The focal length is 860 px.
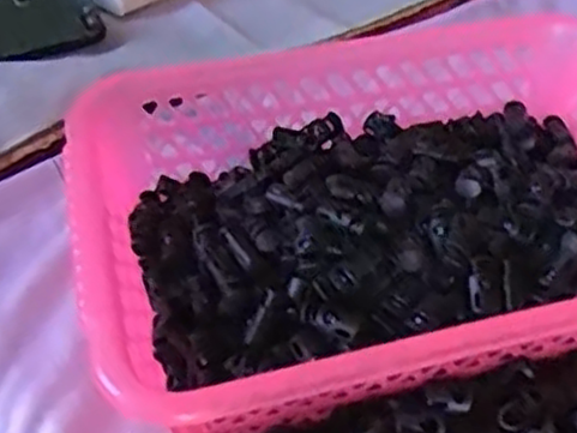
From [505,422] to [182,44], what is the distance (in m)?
0.37

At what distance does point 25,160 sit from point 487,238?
27.6 centimetres

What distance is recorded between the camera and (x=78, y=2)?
0.61 meters

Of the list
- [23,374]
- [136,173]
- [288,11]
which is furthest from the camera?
[288,11]

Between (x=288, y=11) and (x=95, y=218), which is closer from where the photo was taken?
(x=95, y=218)

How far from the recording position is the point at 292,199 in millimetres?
399

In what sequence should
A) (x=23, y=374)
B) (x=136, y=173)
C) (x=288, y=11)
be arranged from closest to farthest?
(x=23, y=374) → (x=136, y=173) → (x=288, y=11)

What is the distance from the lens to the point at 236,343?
359mm

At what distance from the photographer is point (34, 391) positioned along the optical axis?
39.1 centimetres

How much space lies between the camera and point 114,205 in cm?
41.3

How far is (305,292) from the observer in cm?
37.1

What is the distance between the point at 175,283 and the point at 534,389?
162 mm

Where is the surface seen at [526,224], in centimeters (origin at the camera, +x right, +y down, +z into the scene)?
(11.0, 0.4, 39.7)

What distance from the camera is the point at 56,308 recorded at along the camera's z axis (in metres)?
0.42

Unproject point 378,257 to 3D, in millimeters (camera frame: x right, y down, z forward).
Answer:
(39, 18, 377)

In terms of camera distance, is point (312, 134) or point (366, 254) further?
point (312, 134)

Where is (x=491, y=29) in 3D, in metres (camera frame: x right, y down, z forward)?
(0.116, -0.107, 0.488)

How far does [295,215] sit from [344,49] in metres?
0.13

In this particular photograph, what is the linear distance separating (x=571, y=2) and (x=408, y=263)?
346 mm

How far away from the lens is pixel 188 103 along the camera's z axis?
0.46 m

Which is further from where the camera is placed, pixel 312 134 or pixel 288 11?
pixel 288 11

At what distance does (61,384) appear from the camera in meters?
0.39

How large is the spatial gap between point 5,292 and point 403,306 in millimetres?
205
